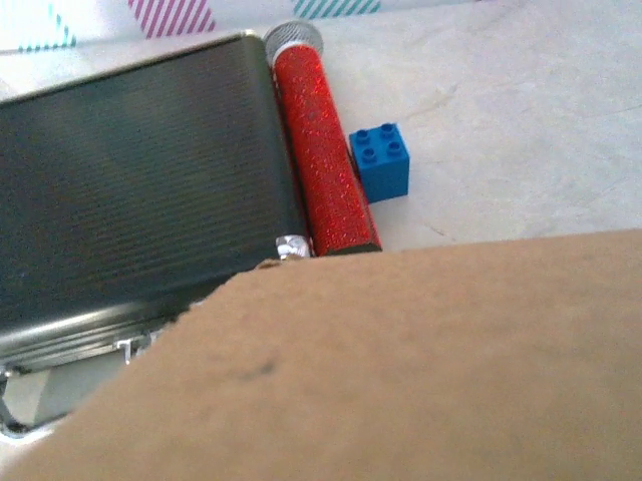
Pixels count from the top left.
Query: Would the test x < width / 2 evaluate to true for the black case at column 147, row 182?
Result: yes
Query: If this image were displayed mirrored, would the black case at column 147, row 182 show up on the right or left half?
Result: right
